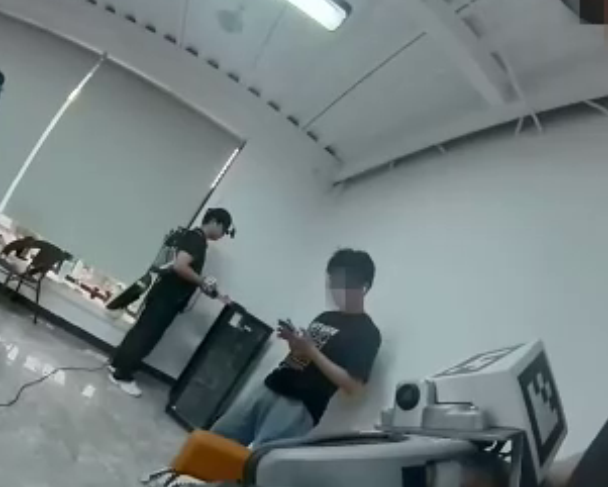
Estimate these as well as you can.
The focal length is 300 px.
Operator: Depth to the point at (114, 219), please. A rough figure will do. Tell me briefly.
Robot: 2.7 metres from the camera.
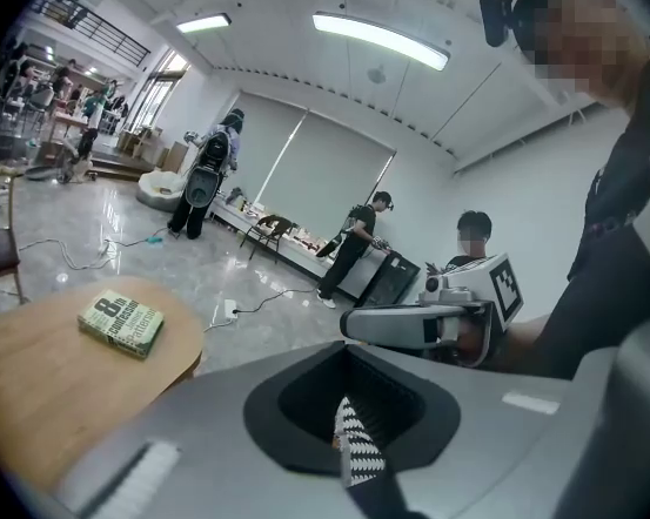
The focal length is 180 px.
Operator: Depth to the point at (408, 216), please. A rough figure will do. Tell me briefly.
Robot: 2.7 metres from the camera.
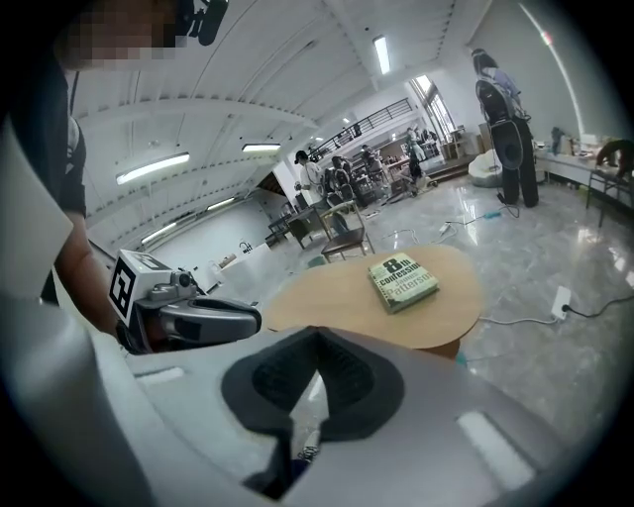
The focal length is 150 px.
Operator: Depth to the point at (211, 270), please. A rough figure will do. Tell me briefly.
Robot: 5.0 metres from the camera.
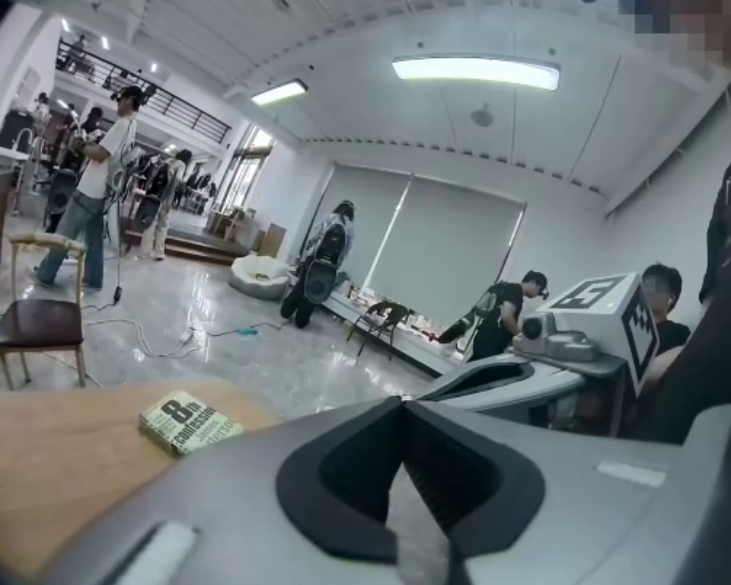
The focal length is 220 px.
Operator: Depth to the point at (274, 246), please. A rough figure will do. Tell me briefly.
Robot: 4.4 metres from the camera.
